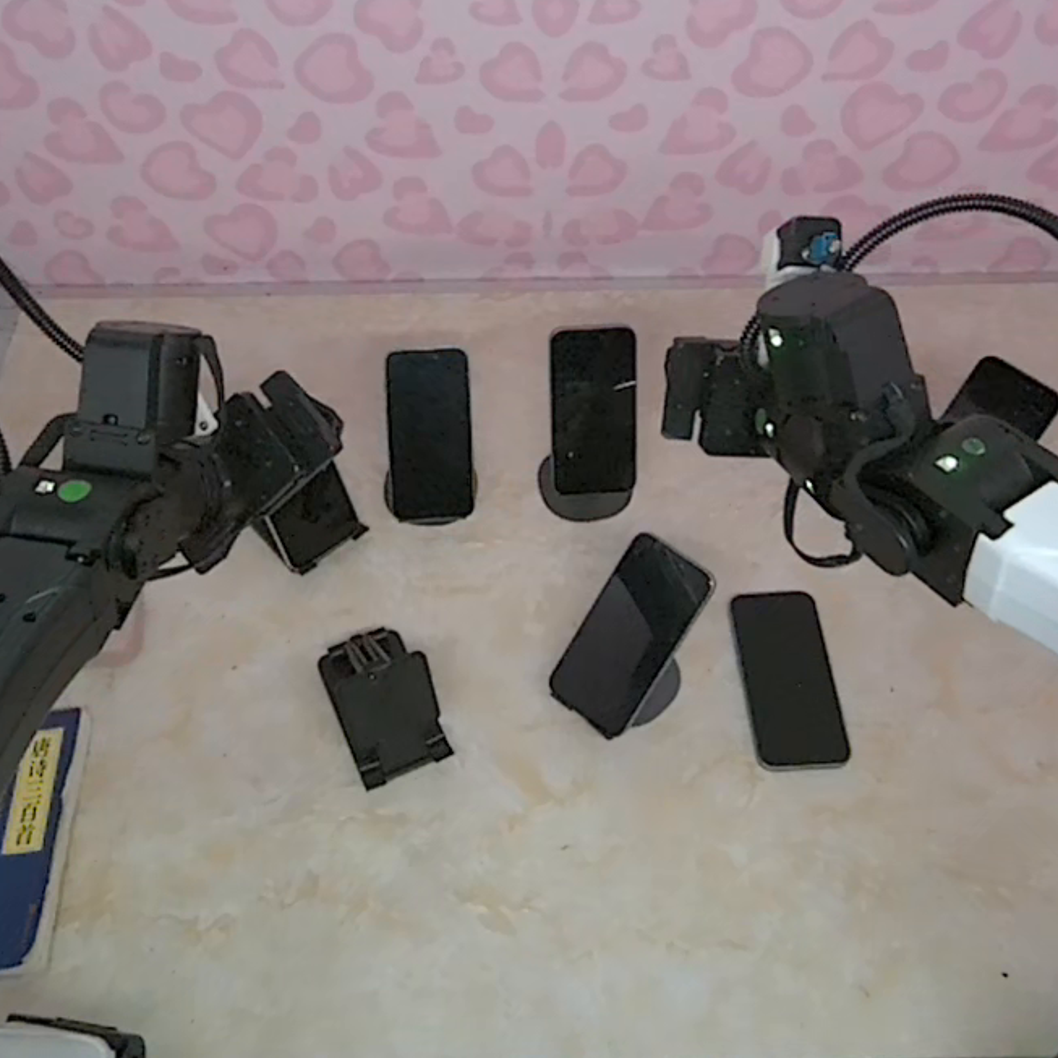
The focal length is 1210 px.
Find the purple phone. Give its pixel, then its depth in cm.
(791, 689), 94.7 cm
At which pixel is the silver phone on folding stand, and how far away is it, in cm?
(428, 454), 99.9 cm
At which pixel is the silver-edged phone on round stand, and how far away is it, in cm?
(598, 360), 98.2 cm
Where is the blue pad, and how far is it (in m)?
(2, 932), 0.825 m
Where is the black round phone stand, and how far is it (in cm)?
(582, 506), 106.9 cm
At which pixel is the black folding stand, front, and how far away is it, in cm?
(381, 687), 86.4 cm
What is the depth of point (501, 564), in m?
1.029
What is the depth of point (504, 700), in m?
0.943
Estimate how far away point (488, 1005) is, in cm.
81.0
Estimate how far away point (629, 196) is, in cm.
118.4
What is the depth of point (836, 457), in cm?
62.7
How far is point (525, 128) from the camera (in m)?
1.123
